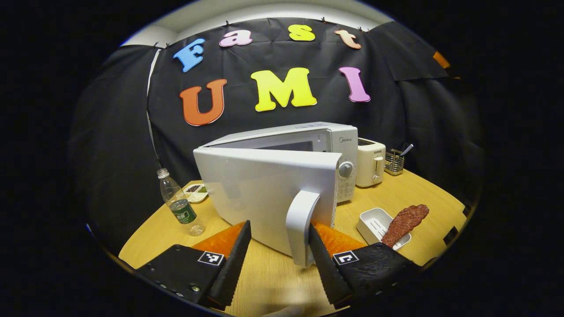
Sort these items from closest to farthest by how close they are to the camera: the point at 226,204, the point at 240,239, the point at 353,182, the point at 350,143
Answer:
the point at 240,239
the point at 226,204
the point at 350,143
the point at 353,182

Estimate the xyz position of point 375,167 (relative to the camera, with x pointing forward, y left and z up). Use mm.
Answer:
(374, -302, -24)

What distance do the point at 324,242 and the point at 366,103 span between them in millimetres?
884

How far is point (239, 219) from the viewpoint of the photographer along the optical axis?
24.8cm

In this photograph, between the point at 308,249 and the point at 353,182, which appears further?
the point at 353,182

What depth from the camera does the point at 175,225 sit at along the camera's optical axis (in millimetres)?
307

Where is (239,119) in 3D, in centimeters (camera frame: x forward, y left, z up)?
(68.6, 21.4, 24.6)

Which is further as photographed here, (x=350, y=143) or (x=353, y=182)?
(x=353, y=182)

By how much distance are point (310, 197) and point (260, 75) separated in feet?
2.55

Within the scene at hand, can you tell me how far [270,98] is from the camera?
67.7 cm

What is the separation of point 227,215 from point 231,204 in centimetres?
8.3

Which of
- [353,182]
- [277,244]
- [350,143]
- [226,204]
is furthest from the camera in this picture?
[353,182]

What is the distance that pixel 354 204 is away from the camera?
0.34 m

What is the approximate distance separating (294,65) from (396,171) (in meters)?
0.80

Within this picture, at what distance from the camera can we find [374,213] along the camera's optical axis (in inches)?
10.00

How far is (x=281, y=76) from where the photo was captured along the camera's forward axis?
64.8cm

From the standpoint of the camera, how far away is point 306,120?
0.72 meters

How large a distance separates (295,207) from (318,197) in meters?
0.02

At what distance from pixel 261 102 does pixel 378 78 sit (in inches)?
30.50

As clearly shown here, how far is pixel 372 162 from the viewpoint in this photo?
368mm

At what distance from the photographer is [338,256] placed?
0.06m

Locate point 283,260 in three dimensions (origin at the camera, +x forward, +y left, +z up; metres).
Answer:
(0.209, -0.006, -0.220)

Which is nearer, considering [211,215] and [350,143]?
[350,143]
